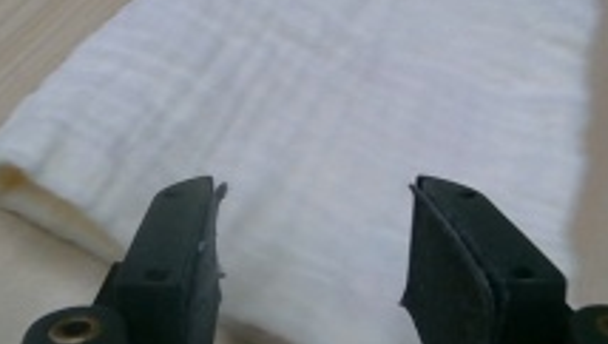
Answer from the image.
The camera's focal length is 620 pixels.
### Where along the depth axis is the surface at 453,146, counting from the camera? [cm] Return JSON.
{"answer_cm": 19.1}

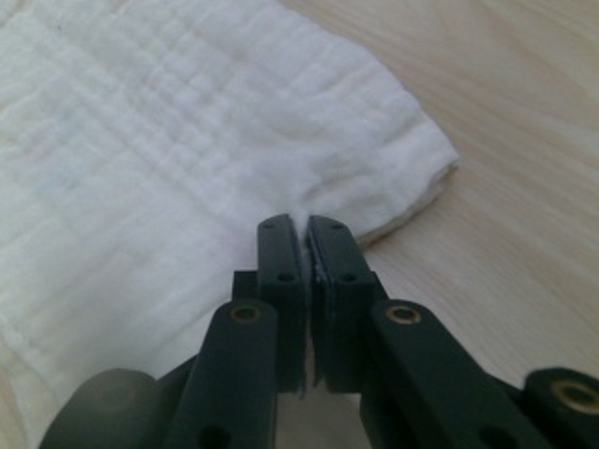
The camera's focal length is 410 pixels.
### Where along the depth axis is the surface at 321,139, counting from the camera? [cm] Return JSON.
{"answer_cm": 11.4}

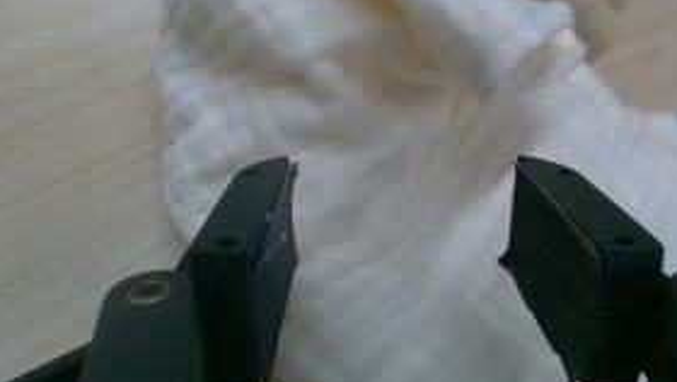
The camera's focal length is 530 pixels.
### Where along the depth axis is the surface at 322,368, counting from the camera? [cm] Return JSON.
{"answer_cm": 9.8}

